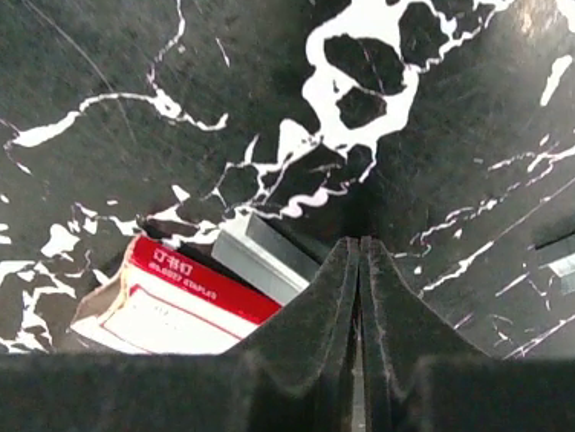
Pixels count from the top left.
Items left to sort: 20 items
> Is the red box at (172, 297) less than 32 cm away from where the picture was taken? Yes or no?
yes
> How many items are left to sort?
20 items
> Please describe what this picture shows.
The picture shows a red and white box of staples beside a grey metallic block on a black surface with white veins, with dark gripper fingers in the foreground and another small object partly visible at the right edge.
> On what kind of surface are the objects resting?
The objects are resting on a black, marble-patterned surface with white veins.
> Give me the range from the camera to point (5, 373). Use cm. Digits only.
3.6
